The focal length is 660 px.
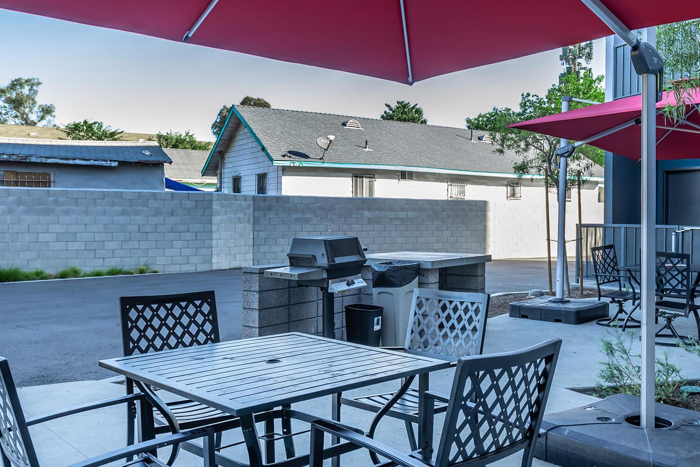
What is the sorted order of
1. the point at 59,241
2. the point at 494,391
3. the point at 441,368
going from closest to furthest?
1. the point at 494,391
2. the point at 441,368
3. the point at 59,241

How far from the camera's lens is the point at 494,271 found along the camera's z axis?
51.9ft

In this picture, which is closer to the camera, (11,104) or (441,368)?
(441,368)

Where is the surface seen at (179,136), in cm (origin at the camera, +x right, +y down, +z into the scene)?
(-1219, -693, 4706)

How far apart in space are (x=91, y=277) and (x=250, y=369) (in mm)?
12099

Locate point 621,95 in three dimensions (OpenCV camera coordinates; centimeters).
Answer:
(480, -244, 1173)

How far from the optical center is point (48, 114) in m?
50.0

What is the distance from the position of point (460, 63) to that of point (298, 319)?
292 cm

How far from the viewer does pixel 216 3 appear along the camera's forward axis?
3312 millimetres

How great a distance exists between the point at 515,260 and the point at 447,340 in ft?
55.8

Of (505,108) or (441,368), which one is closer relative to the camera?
(441,368)

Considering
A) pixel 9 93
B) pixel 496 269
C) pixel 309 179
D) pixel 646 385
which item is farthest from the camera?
pixel 9 93

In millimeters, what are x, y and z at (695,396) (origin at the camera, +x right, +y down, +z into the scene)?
(2457, 1160, 4691)

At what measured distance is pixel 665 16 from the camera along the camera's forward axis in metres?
3.14

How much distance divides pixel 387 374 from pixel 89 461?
1.13 metres

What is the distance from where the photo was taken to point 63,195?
1378 centimetres

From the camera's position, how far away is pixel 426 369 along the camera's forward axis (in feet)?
9.06

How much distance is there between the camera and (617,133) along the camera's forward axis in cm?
720

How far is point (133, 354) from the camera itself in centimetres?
337

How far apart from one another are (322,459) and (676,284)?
19.1ft

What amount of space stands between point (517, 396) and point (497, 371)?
0.15 meters

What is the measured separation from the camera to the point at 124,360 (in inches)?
112

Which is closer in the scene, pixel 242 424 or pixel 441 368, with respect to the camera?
pixel 242 424
